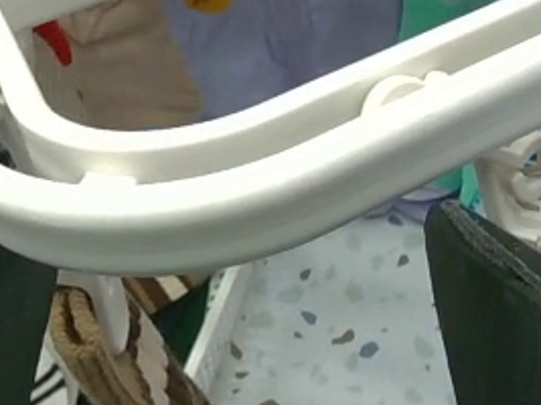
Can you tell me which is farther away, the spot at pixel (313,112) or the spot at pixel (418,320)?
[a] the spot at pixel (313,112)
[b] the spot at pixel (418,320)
b
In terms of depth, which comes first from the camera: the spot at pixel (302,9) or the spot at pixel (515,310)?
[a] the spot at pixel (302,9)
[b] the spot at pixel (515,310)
b
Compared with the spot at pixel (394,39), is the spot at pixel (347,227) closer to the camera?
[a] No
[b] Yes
a
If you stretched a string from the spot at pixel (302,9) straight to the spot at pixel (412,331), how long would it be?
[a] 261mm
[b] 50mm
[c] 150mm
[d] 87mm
a
